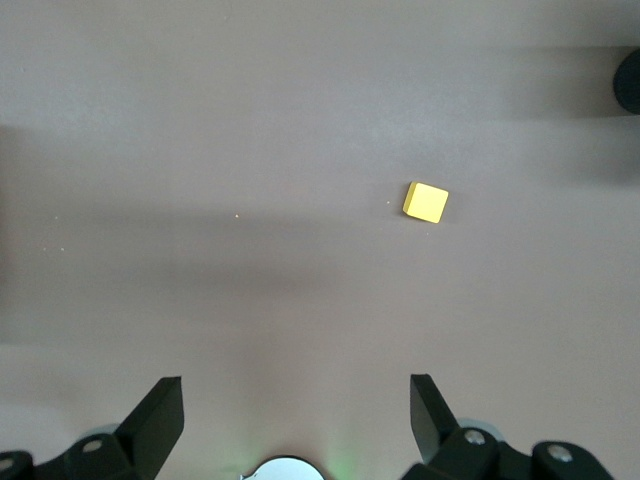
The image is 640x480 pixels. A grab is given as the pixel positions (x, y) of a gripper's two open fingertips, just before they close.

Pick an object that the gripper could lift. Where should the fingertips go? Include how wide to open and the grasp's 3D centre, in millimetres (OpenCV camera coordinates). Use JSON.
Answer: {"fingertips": [[416, 226], [431, 175]], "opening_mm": 83, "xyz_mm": [159, -63, 607]}

